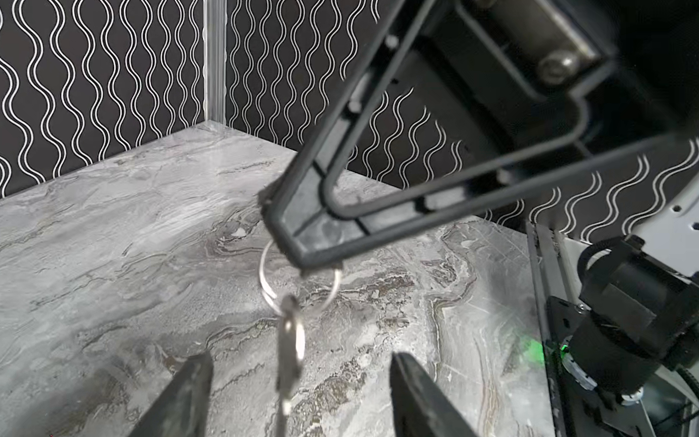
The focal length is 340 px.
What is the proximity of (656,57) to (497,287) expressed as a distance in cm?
48.2

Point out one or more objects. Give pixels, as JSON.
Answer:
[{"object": "thin steel split ring", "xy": [263, 271]}]

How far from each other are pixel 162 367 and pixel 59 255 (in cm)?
20.5

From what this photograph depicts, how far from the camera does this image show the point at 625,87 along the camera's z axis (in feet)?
0.234

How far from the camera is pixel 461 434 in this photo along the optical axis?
0.236 feet

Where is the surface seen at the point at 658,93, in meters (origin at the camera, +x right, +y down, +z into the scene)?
(0.058, -0.023, 0.072)

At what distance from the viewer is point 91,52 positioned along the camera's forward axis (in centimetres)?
50.0

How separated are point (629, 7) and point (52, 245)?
0.534 m

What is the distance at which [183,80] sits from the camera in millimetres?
702

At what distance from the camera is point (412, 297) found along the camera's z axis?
1.521ft

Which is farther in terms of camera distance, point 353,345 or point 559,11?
point 353,345

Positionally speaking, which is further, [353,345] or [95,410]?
[353,345]

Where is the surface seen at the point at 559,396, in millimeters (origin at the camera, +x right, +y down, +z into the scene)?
(208, 164, 398)

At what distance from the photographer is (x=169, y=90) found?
0.676 metres

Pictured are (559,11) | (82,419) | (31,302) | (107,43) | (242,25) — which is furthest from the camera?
(242,25)

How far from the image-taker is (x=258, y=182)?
1.968ft

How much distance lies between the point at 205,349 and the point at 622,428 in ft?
1.281

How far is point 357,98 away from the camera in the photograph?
0.075 metres
